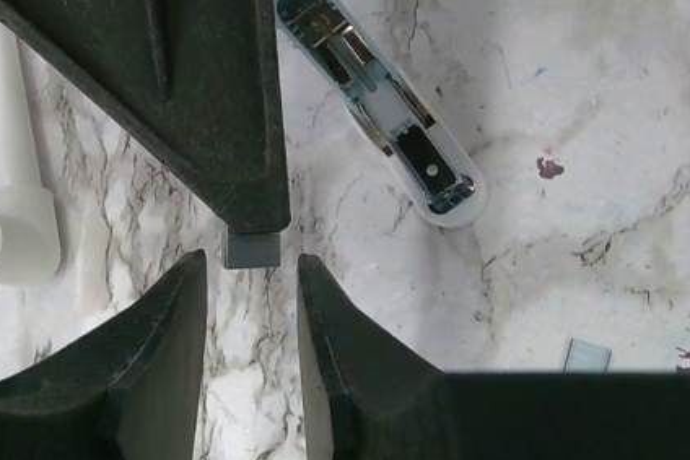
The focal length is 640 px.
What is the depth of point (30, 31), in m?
0.12
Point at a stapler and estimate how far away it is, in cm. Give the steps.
Pixel: (373, 101)
Opposite edges: (351, 115), (404, 75)
Span in the image = sqrt((404 - 351)^2 + (115 - 75)^2) = 66 px
Real span: about 2.5 cm
Distance = focal length * real span / span in the image = 640 * 2.5 / 66 = 24.2 cm
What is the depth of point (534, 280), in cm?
23.0
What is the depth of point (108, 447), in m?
0.07
